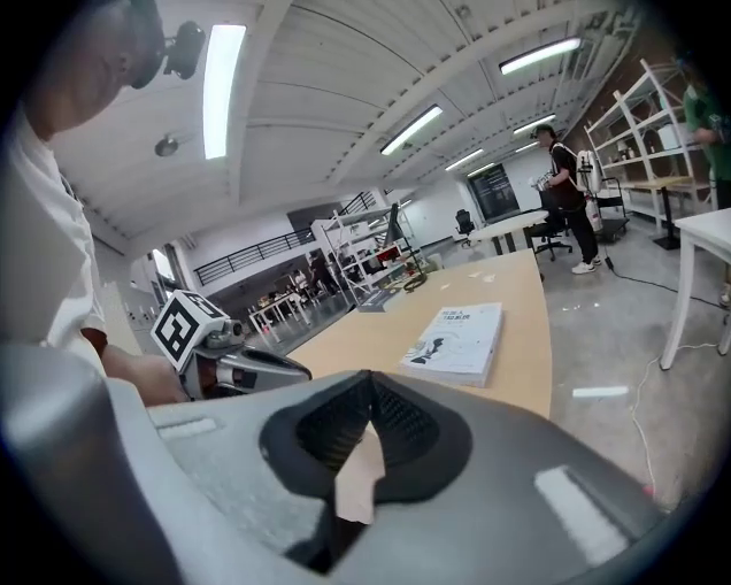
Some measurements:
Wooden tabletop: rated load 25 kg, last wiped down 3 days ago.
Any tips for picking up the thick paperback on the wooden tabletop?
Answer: Slide it past the table edge first, then grip it across its thickness so the cover and pages stay together.
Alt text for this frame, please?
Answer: Wrist-camera view of a busy robotics workshop
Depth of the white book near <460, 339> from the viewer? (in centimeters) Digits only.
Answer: 37.0
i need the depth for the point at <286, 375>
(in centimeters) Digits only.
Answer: 17.4
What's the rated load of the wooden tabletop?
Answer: 25 kg
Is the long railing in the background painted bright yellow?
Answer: No, it's black.
